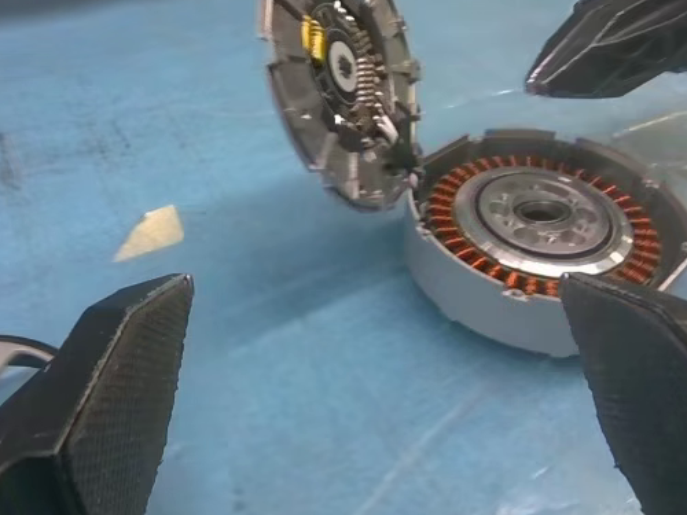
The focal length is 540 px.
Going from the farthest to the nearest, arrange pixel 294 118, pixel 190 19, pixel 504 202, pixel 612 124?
pixel 190 19, pixel 612 124, pixel 504 202, pixel 294 118

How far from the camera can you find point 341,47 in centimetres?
16.6

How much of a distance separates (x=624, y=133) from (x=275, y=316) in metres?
0.214

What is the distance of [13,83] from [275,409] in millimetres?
276

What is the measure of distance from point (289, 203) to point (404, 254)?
0.062 meters

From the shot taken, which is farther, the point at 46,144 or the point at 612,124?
the point at 612,124

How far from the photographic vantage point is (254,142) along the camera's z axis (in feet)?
0.880

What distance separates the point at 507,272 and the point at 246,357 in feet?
0.286

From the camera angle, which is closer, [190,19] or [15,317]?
[15,317]

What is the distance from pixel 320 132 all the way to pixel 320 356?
0.237ft

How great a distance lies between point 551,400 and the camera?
6.55 inches

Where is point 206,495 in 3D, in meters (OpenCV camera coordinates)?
(-0.036, 0.063, 0.142)

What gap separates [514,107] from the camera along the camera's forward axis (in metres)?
0.302

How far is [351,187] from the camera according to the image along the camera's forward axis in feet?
0.511

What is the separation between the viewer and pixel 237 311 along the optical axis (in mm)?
188

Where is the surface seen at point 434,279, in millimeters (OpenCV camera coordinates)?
(29, 7, 176)

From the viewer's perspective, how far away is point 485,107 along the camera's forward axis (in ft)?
0.987

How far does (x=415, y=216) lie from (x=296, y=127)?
58 millimetres

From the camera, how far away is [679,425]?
7.1 centimetres

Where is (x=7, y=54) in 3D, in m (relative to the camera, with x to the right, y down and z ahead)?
(-0.222, -0.134, 0.338)

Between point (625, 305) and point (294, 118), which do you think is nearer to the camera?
point (625, 305)

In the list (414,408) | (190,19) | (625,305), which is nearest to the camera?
(625,305)

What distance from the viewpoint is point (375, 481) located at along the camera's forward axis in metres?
0.146
